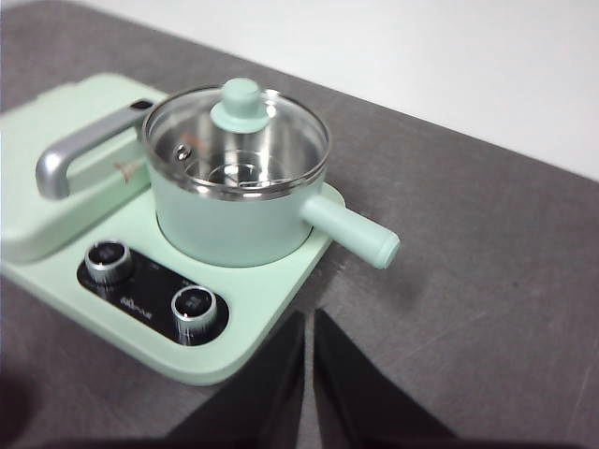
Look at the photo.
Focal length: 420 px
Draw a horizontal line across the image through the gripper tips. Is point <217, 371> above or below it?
below
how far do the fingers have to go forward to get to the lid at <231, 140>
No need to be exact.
26 centimeters
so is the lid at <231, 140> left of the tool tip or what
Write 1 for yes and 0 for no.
1
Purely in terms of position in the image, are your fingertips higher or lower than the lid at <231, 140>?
lower
